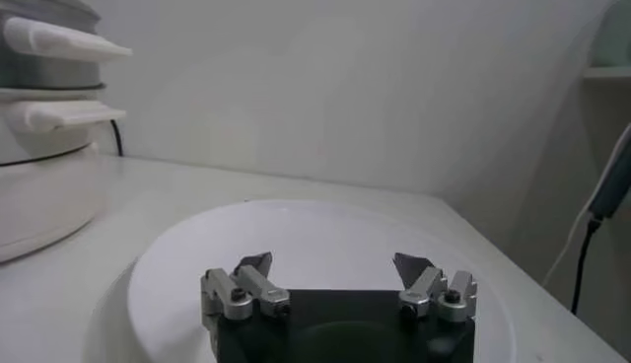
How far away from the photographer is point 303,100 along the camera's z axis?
59.4 cm

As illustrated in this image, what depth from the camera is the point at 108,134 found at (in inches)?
23.91

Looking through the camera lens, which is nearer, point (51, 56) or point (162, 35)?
point (51, 56)

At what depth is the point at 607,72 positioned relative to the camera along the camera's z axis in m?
0.55

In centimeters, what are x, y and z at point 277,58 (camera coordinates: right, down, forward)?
(-7.4, -22.0, 57.3)

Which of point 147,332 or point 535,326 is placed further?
point 535,326

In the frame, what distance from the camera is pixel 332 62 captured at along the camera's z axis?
1.885ft

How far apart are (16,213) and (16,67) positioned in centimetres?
11.9

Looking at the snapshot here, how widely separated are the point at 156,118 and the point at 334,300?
575mm

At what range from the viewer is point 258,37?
22.19 inches

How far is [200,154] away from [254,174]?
11.1 centimetres

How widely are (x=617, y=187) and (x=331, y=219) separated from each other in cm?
40.6

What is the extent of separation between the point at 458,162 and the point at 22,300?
65.0cm

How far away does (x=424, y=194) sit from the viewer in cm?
65.8

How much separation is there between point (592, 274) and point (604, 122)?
292 millimetres

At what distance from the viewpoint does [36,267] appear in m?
0.28

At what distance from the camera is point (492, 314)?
0.865 ft

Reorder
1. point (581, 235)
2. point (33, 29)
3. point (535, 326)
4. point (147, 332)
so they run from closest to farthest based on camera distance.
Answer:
point (147, 332), point (33, 29), point (535, 326), point (581, 235)

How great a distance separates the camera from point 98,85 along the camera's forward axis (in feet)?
1.07

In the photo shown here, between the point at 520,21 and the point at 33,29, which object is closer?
the point at 33,29

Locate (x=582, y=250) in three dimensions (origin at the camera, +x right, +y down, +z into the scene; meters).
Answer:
(0.399, 0.102, 0.485)

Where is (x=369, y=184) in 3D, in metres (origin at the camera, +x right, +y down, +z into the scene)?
(0.100, 0.004, 0.650)

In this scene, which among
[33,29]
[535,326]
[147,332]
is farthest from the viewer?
[535,326]
